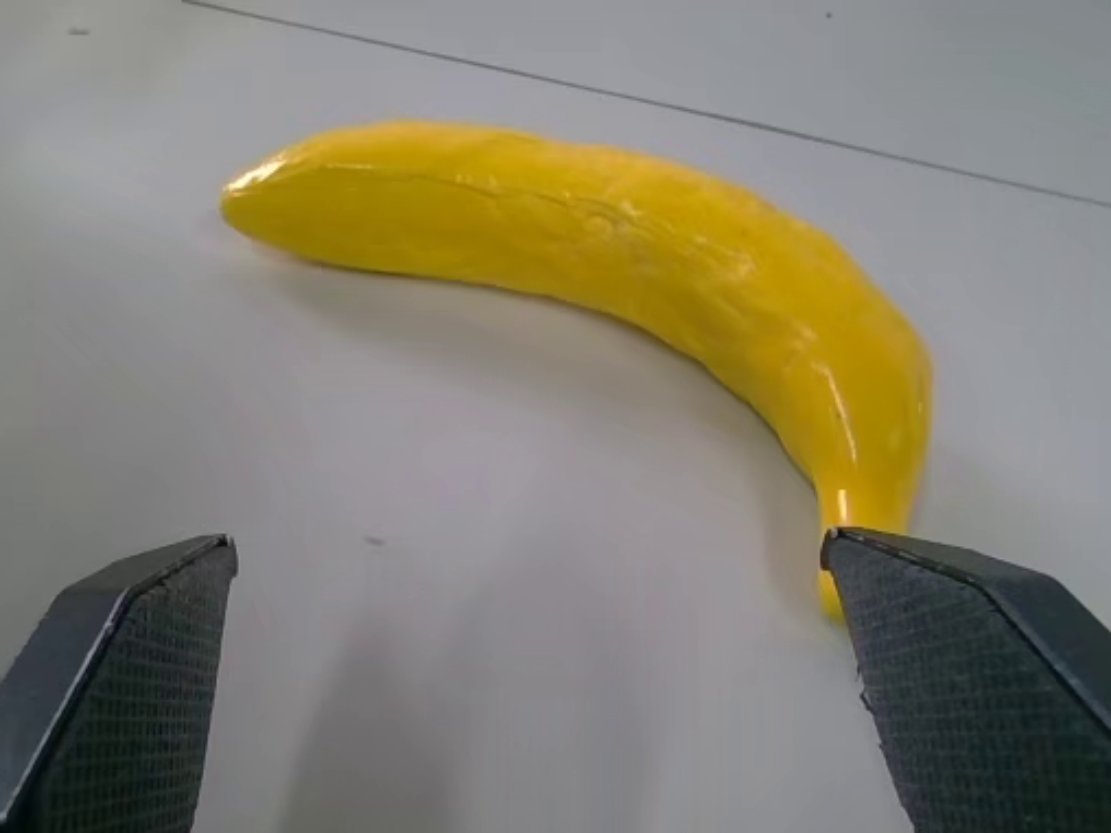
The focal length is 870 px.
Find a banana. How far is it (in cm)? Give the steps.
Pixel: (637, 252)
Opposite edges: (336, 132), (931, 433)
Size in pixels = √((931 − 336)² + (433 − 132)²) = 667 px
Physical size ≈ 12.4 cm
Distance from the camera = focal length × physical size / size in pixels = 870 × 12.4 / 667 = 16.2 cm
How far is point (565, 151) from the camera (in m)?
0.17
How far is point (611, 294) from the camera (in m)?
0.17
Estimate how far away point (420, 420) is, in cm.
15.8
